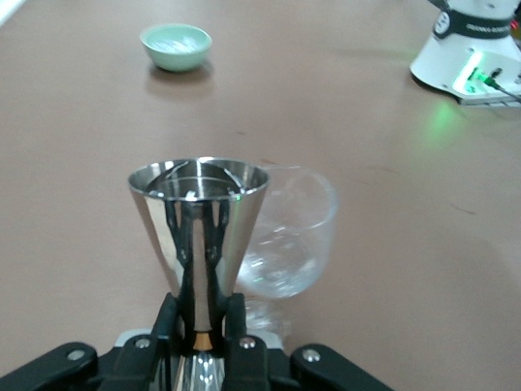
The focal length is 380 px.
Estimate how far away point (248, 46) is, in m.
0.869
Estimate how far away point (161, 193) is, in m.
0.133
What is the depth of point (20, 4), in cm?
98.5
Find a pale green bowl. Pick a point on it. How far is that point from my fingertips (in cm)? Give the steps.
Where the fingertips would meet: pixel (203, 330), depth ≈ 16.4 cm
Pale green bowl: pixel (179, 42), depth ≈ 78.5 cm
Ahead = object depth − fingertip depth = 78.5 − 16.4 = 62.1 cm
Right of the fingertips ≈ -8.8 cm
Down from the fingertips ≈ -36.7 cm
Total distance = √(ahead² + right² + down²) = √(62.1² + (-8.8)² + (-36.7)²) = 72.7 cm
